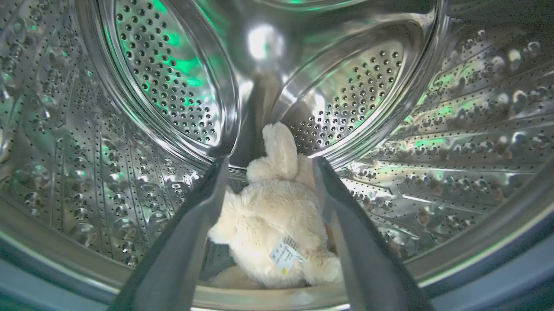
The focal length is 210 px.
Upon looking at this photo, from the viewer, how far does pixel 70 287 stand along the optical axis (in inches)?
5.02

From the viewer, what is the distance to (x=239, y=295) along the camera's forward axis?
0.172m

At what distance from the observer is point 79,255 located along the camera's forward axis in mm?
140

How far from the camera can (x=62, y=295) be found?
122 mm

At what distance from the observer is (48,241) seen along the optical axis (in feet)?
0.424

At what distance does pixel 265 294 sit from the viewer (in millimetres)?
172

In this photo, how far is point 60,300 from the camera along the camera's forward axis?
0.120m

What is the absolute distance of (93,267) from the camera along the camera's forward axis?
0.467ft

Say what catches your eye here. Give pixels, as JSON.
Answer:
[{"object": "steel drum", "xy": [86, 173]}, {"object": "white tag", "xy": [284, 254]}, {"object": "plush toy", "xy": [272, 215]}]
